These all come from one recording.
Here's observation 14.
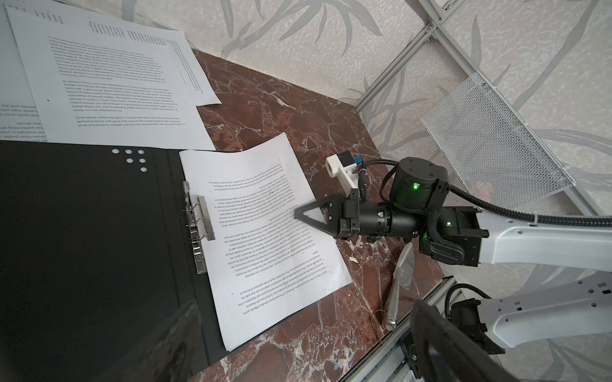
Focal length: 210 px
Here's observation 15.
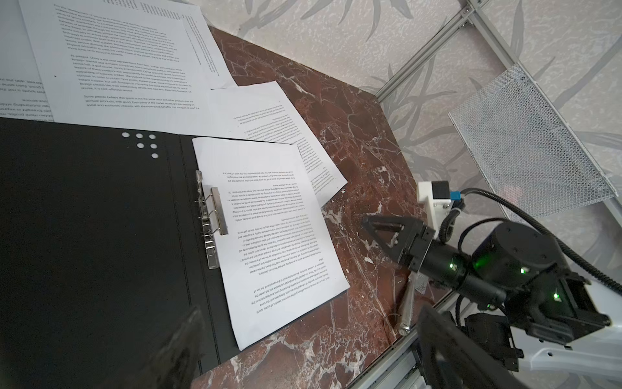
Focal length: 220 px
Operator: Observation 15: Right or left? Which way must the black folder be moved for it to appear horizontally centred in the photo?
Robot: right
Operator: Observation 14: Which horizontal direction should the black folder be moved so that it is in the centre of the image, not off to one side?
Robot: right
